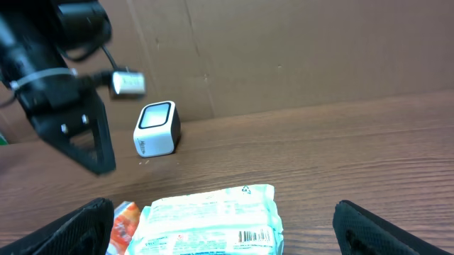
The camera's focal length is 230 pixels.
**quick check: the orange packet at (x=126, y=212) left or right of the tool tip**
Left

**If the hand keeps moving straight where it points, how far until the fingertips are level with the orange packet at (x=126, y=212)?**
6.0 inches

